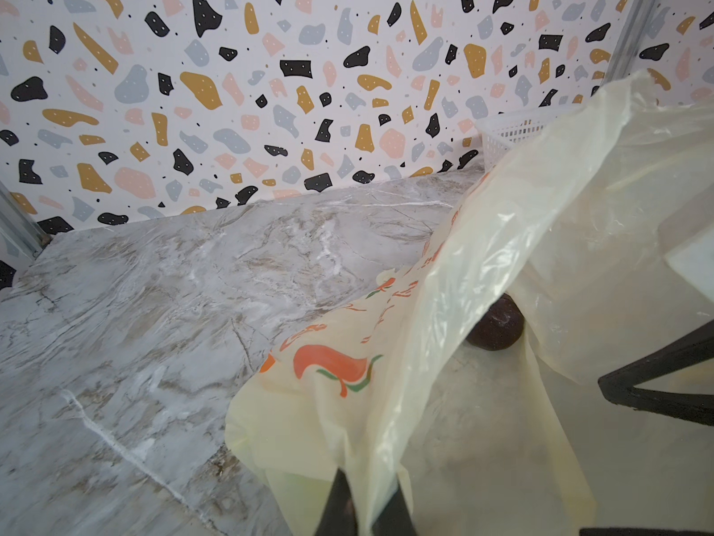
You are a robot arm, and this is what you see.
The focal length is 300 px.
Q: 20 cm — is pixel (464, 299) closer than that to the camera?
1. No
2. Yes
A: 2. Yes
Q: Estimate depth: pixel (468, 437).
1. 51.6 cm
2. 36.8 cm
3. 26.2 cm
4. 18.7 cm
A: 3. 26.2 cm
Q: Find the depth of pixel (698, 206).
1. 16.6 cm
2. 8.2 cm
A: 2. 8.2 cm
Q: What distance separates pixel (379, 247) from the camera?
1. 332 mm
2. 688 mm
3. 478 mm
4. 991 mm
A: 3. 478 mm
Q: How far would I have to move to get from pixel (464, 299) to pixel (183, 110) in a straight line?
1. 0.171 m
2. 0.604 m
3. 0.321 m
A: 2. 0.604 m
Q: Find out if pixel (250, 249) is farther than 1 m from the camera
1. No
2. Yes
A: 1. No
